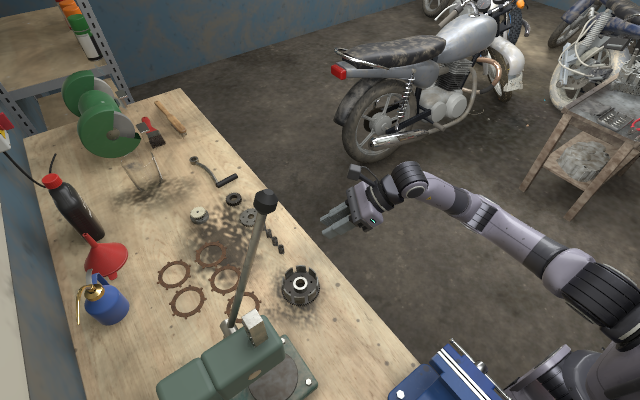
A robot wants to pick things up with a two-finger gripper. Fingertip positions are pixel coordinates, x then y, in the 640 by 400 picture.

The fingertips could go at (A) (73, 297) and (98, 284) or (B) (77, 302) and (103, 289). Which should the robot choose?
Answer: A

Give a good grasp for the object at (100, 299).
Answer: [[83, 276], [107, 278]]

